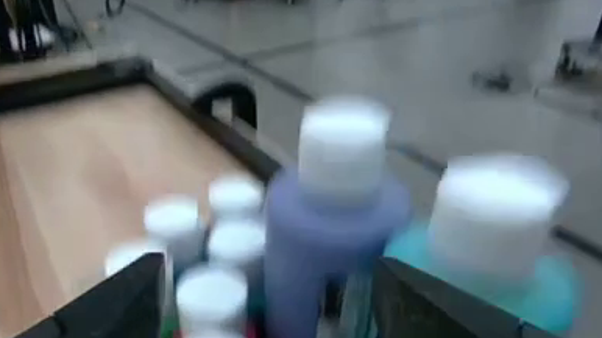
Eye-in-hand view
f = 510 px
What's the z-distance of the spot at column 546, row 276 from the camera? It's about 13.5 centimeters away.
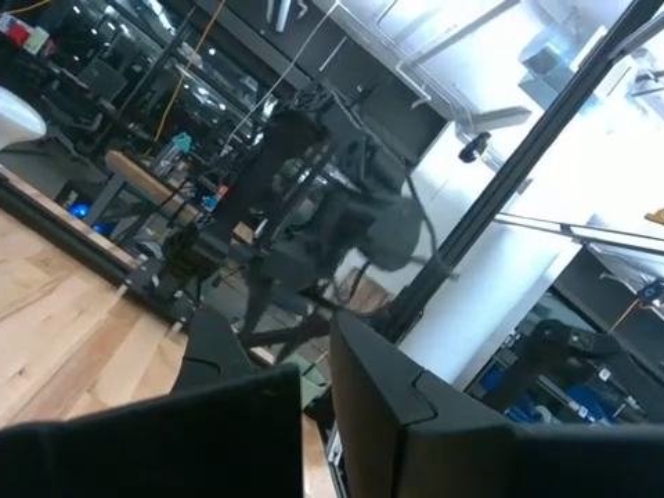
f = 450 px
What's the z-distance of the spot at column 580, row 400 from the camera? It's about 388.0 centimeters away.
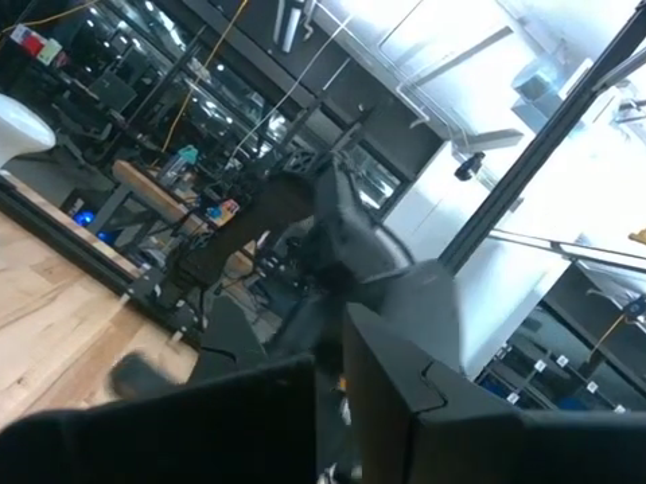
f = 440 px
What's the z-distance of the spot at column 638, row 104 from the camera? It's about 276.8 centimeters away.
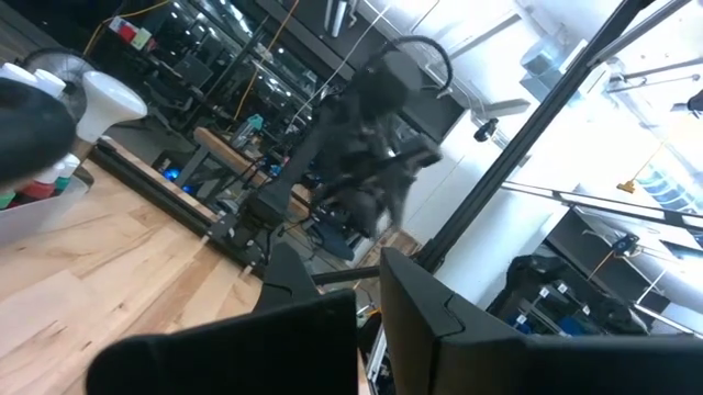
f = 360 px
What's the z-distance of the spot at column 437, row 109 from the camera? It's about 440.0 centimeters away.
